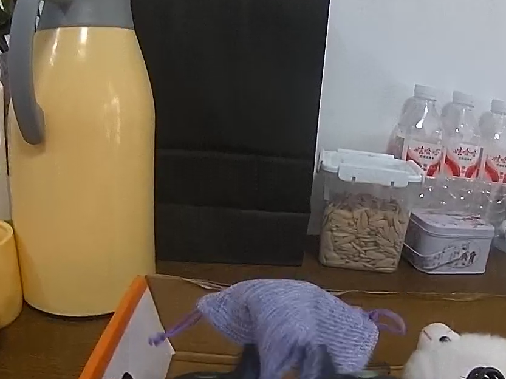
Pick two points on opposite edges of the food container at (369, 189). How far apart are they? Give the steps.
Real span ≈ 10.0 cm
Opposite edges: (324, 206), (409, 216)
Span in pixels = √((409 - 324)² + (216 - 206)²) = 86 px
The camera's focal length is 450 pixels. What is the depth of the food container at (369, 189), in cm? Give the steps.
Depth = focal length · real span / span in pixels = 450 · 10.0 / 86 = 52.3 cm
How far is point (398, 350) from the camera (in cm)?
34.6
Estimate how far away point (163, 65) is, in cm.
46.2
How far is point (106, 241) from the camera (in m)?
0.371
